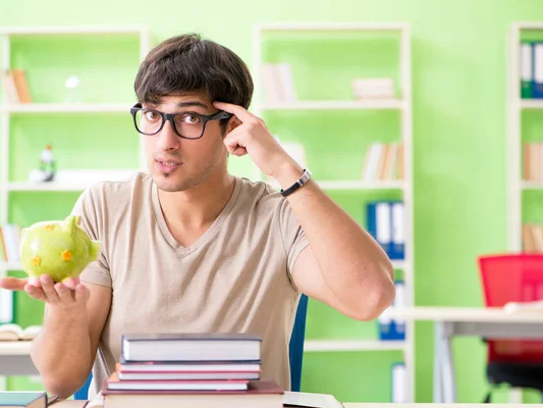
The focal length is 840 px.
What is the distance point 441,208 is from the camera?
482 centimetres

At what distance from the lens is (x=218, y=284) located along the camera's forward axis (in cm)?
171

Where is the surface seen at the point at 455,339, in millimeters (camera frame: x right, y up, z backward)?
(1081, -791, -4921)

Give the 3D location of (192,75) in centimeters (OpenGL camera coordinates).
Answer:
(-16, 25, -167)

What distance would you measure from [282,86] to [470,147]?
1.15 m

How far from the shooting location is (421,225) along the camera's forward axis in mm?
4831

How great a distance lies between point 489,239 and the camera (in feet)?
15.8

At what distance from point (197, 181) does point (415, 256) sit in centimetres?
330

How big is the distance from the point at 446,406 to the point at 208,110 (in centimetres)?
73

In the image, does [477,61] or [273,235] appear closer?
[273,235]

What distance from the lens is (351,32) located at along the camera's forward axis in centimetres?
478

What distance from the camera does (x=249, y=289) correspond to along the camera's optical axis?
1.72m

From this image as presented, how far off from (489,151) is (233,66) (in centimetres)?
334

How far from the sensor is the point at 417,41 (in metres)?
4.80

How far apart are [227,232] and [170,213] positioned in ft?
0.43

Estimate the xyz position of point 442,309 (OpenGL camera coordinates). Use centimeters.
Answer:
(75, -46, -369)

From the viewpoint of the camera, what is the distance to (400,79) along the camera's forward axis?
4744 mm

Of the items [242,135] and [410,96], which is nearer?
[242,135]

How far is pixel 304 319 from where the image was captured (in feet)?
6.32

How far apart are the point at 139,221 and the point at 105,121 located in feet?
10.1
